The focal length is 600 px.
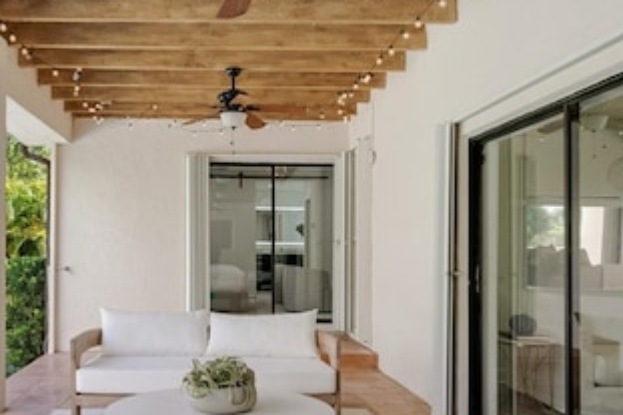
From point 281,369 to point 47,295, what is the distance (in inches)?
175

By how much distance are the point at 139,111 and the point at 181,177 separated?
3.27 feet

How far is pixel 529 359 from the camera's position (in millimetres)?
4079

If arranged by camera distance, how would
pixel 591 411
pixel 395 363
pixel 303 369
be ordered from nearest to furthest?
pixel 591 411 → pixel 303 369 → pixel 395 363

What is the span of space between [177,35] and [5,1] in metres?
1.35

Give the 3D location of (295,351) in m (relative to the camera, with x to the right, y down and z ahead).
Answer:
(-0.14, 1.13, 4.67)

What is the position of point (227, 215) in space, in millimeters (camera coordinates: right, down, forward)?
(-1171, 118, 8176)

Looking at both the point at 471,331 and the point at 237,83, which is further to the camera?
the point at 237,83

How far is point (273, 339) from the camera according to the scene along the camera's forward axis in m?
4.67

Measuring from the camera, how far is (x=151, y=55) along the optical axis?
550 centimetres

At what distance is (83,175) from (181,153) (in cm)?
130

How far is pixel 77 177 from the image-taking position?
7505 millimetres

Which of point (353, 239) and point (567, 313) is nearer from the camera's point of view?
point (567, 313)

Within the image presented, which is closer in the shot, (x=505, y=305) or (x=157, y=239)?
(x=505, y=305)

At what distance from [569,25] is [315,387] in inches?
105

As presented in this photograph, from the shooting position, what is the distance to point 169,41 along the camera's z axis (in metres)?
4.99

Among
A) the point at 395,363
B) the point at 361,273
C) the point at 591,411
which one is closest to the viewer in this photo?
the point at 591,411

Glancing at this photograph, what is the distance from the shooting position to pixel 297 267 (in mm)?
8383

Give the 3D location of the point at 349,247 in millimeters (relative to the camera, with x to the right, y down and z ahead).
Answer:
(429, 508, 7575)

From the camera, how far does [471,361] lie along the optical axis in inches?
184

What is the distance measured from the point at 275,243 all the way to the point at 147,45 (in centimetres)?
395

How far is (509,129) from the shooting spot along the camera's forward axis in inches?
172

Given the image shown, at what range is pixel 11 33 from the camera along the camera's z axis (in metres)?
4.78
